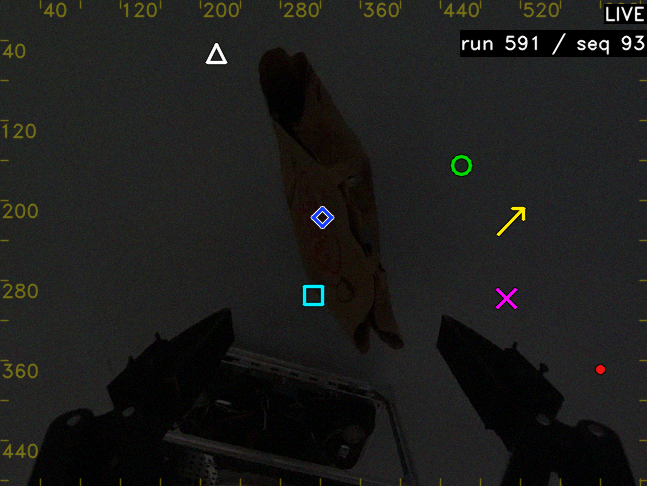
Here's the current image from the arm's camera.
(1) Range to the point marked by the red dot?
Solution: 687mm
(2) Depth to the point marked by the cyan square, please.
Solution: 683mm
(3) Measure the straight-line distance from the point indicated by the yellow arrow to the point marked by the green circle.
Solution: 189mm
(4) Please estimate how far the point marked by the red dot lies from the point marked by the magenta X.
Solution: 391mm
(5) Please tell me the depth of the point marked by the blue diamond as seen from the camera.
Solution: 410mm
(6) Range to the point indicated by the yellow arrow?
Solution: 625mm
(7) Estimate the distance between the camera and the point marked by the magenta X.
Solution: 664mm
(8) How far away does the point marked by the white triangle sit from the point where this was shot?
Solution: 602mm
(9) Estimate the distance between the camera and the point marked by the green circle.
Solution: 617mm
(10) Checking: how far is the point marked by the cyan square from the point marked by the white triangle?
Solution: 589mm
